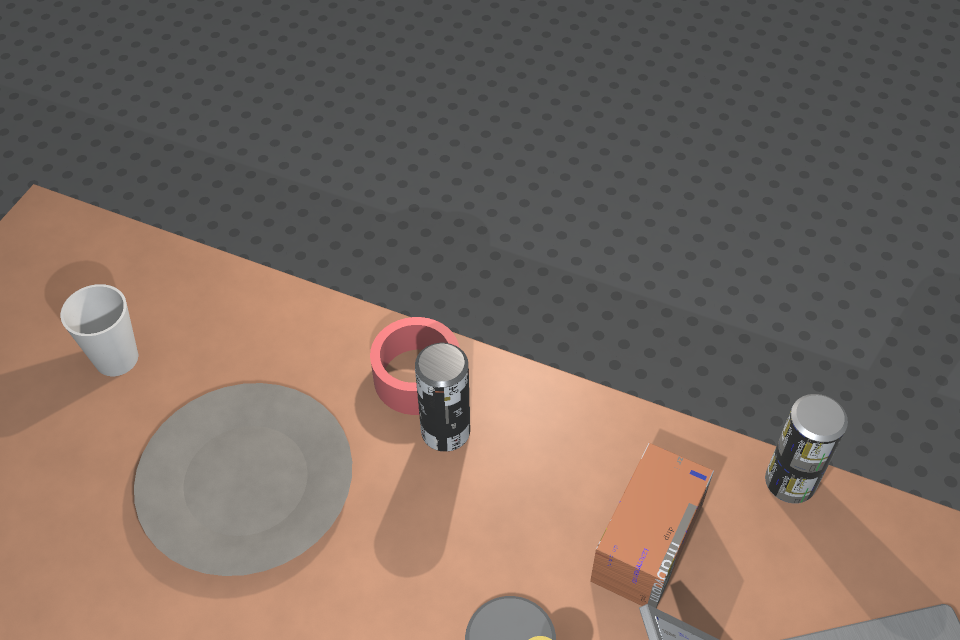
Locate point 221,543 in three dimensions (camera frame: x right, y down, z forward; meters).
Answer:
(-0.259, 0.224, 1.134)

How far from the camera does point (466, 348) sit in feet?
4.208

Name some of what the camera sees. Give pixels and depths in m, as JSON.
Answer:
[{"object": "box", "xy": [650, 526], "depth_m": 1.067}]

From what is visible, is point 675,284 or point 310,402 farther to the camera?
point 675,284

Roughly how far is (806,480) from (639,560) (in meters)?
0.201

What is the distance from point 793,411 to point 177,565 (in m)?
0.623

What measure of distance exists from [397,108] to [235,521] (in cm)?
180.8

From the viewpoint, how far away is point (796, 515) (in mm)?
1157

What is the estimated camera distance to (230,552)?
1125 mm

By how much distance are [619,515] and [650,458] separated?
71 millimetres

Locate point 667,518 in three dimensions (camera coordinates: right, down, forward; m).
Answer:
(0.178, 0.188, 1.072)

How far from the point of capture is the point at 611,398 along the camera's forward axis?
1242 millimetres

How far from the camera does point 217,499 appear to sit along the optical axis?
1.168 m

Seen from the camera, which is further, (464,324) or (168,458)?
(464,324)

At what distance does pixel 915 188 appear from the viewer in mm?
2636

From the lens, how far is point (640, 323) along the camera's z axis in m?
2.411

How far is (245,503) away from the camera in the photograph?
116.5 centimetres

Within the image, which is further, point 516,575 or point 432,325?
point 432,325
